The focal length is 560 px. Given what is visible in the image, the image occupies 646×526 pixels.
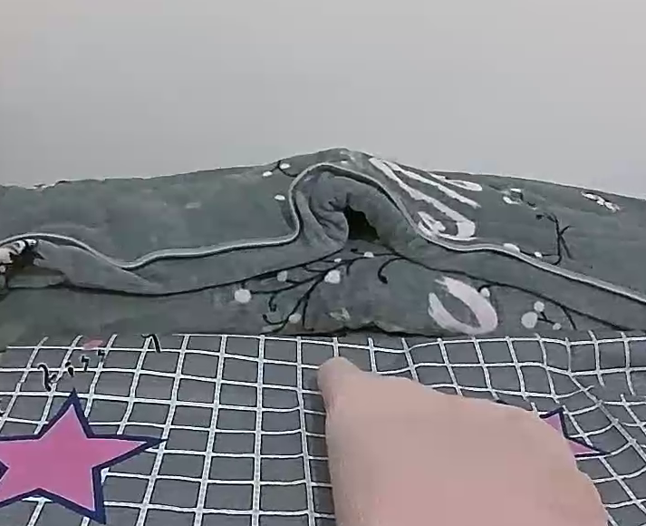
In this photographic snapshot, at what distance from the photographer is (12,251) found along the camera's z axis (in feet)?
1.935

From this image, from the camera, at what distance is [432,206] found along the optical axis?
2.617 ft

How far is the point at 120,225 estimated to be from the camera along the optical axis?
699 millimetres

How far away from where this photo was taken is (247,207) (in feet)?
2.389

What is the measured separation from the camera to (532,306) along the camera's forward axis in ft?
2.232

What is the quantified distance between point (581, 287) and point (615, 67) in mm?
572

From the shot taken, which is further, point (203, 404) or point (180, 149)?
point (180, 149)

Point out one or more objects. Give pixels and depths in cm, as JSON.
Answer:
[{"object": "rumpled grey quilt", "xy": [229, 260], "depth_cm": 67.0}, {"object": "pink garment", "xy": [456, 487], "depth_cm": 34.2}]

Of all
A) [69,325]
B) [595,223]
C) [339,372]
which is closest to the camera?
[339,372]

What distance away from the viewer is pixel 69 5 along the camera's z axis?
968 mm

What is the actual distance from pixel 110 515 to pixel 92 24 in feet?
3.178

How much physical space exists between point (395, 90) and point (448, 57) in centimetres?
12.2

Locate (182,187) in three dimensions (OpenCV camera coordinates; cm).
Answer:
(-19.6, -11.4, 78.3)

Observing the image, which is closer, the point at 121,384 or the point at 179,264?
the point at 121,384

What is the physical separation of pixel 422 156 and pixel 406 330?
464 mm

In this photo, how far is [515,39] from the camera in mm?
963

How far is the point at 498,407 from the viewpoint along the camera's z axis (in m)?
0.478

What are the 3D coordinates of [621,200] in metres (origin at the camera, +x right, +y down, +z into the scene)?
(0.558, -0.153, 0.949)
